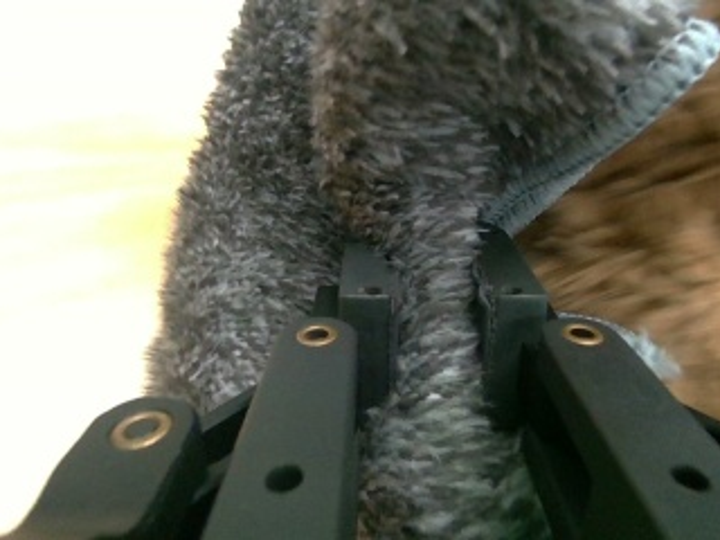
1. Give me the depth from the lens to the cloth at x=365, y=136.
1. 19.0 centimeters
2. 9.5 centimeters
2
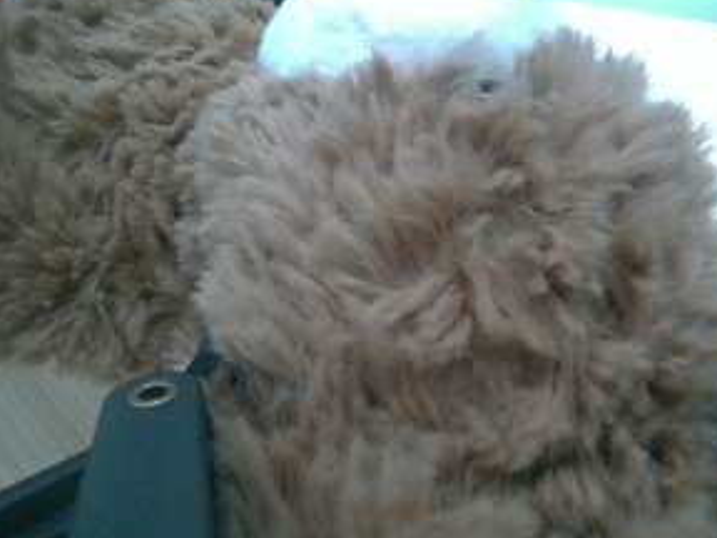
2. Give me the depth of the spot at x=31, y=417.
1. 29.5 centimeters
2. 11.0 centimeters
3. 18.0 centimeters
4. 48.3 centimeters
3
